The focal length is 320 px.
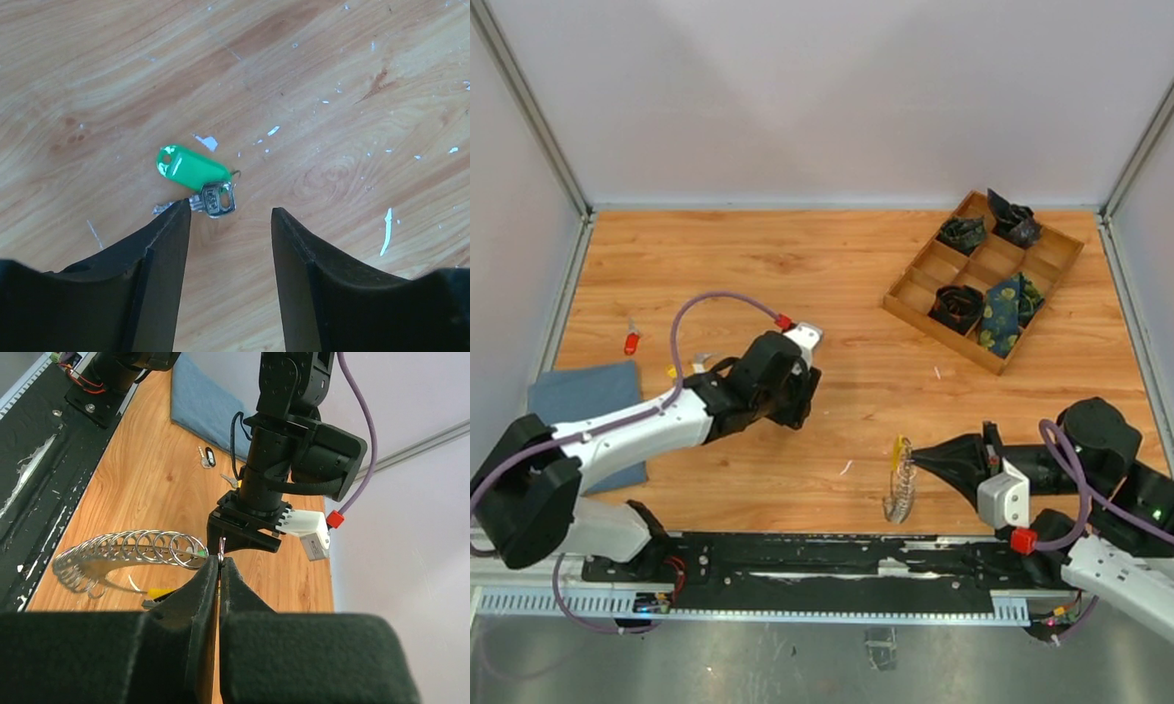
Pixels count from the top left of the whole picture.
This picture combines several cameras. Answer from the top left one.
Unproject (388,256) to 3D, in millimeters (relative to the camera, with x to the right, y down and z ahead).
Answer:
(108, 57, 227)

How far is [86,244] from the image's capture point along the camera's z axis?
0.677 feet

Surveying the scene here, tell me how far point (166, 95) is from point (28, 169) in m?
0.097

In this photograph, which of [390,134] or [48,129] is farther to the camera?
[390,134]

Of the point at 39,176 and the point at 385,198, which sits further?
the point at 385,198

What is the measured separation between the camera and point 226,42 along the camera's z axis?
19.5cm

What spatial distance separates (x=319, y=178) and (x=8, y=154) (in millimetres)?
196

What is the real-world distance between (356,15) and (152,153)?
155mm

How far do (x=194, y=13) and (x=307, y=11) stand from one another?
6.9 centimetres

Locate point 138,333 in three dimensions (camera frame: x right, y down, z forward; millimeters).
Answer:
(-22, 35, 71)

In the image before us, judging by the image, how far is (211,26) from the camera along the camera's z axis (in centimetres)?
19.2

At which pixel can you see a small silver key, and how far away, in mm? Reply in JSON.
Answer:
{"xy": [217, 198], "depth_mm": 205}

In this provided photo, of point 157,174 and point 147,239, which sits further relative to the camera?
point 157,174

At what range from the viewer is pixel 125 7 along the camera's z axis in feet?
0.612

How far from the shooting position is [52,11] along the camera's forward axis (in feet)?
0.601

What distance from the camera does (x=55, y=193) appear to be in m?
0.200

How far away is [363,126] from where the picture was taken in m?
0.211

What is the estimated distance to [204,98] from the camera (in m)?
0.199

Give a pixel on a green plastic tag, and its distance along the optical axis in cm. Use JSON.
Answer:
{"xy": [190, 169], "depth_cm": 20.2}
